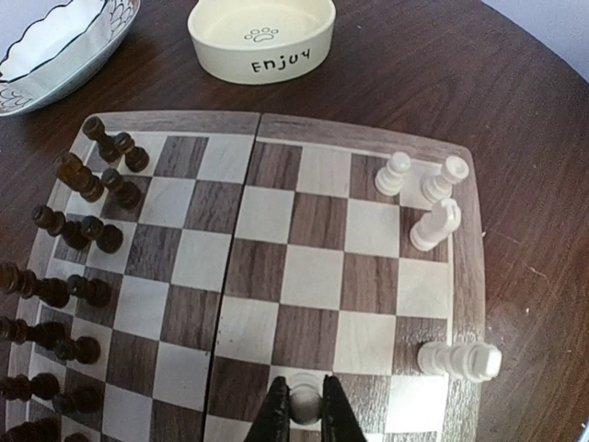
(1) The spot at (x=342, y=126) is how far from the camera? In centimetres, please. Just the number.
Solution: 18.7
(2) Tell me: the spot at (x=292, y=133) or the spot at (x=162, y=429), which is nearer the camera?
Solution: spot at (x=162, y=429)
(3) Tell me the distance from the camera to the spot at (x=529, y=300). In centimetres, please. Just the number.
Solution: 17.6
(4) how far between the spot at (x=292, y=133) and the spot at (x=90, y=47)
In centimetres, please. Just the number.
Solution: 22.2
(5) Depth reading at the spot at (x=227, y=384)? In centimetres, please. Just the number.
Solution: 13.4
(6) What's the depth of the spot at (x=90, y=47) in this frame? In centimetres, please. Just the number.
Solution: 20.7
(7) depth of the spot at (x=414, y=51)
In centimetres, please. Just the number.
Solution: 25.7
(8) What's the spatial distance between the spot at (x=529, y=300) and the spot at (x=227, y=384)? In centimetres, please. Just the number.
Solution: 20.2
